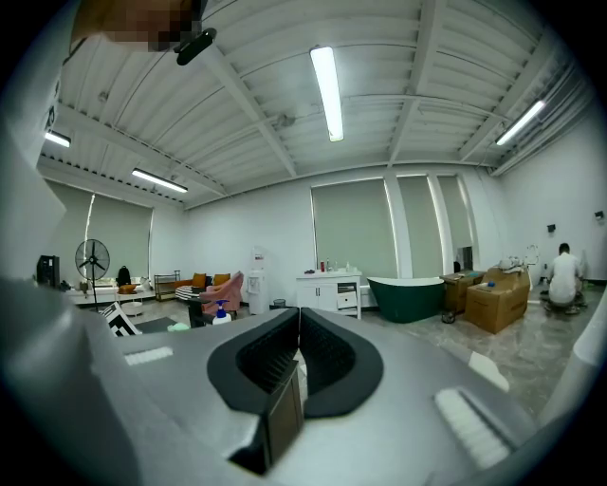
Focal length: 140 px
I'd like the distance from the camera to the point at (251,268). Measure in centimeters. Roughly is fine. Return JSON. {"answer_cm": 267}
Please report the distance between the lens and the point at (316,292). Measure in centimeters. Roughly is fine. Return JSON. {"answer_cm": 203}
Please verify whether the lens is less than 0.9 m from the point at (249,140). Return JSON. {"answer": false}
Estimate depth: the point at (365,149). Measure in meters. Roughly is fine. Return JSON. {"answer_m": 2.19}
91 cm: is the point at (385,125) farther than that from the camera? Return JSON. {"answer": true}
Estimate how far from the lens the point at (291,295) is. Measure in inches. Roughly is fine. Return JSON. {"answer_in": 102}
